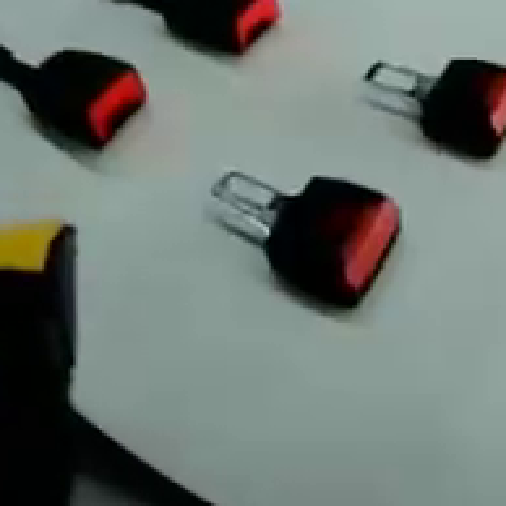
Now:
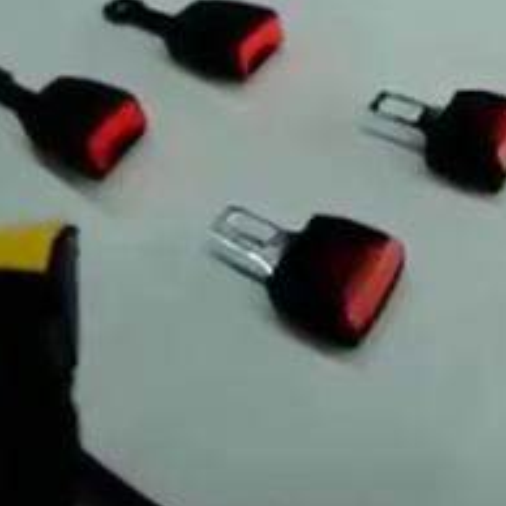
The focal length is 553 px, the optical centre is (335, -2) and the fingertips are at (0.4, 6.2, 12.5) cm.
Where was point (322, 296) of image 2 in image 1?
[320, 257]
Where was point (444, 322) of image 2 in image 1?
[442, 283]
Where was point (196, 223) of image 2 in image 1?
[196, 188]
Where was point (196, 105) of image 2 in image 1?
[194, 77]
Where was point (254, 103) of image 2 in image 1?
[251, 74]
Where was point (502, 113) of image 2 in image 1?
[494, 80]
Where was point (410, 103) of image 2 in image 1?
[404, 72]
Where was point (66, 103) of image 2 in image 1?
[66, 75]
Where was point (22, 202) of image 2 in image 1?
[22, 173]
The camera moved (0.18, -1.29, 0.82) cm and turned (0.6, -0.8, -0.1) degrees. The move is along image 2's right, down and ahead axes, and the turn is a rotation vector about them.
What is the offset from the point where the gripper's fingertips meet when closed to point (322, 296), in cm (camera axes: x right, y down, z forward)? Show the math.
In image 1: (320, 257)
Lens distortion: too large to triangulate
Estimated depth ≈ 20.1 cm
Right of the camera ≈ -0.5 cm
Down from the camera ≈ 12.1 cm
Offset = (right, down, depth) − fingertips = (-0.5, 12.1, 20.1) − (0.4, 6.2, 12.5) = (-0.9, 5.9, 7.6) cm
Would the fingertips close on that exact spot? no
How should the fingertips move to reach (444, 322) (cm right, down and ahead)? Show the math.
In image 1: (442, 283)
Lens distortion: too large to triangulate
Estimated depth ≈ 21.2 cm
Right of the camera ≈ 4.8 cm
Down from the camera ≈ 14.4 cm
Offset = (right, down, depth) − fingertips = (4.8, 14.4, 21.2) − (0.4, 6.2, 12.5) = (4.4, 8.2, 8.7) cm
Would the fingertips close on that exact spot? no
